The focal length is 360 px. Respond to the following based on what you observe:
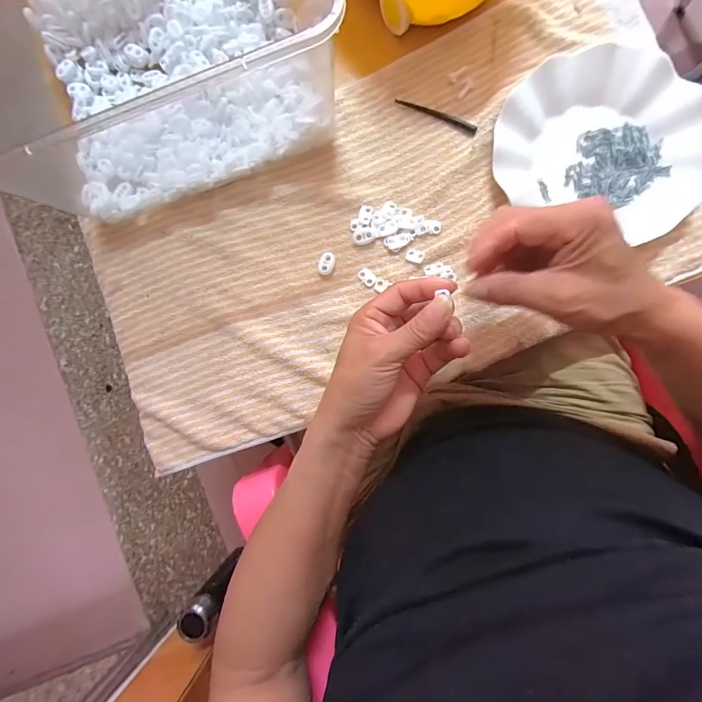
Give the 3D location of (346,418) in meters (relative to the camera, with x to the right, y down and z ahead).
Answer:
(-0.004, 0.049, 0.266)

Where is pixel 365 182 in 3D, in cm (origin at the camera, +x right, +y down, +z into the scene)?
(1.5, -16.9, 36.3)

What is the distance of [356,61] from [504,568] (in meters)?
0.52

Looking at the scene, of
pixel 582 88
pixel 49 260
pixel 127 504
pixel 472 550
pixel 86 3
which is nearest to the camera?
pixel 472 550

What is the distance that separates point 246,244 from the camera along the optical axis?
0.37 meters

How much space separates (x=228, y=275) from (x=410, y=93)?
0.26 metres

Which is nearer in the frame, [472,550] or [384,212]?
[472,550]

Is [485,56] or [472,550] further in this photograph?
[485,56]

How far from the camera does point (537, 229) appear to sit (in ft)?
0.74

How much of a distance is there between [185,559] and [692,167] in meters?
1.10

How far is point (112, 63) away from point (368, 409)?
469 millimetres

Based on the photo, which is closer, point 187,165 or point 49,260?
point 187,165

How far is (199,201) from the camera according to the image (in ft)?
1.21

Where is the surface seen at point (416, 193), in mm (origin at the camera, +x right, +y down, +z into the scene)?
(65, -156, 359)

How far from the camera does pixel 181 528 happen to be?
0.86 meters

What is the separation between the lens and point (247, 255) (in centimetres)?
37.2

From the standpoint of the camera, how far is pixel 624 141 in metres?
0.34

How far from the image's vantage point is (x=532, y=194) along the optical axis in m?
0.34

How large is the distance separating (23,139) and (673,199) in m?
0.69

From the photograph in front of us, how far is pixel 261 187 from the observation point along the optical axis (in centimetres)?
37.3

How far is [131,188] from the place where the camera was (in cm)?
37.7

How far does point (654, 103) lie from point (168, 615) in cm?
120.0

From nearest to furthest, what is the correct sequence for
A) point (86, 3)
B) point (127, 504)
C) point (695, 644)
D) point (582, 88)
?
point (695, 644), point (582, 88), point (86, 3), point (127, 504)
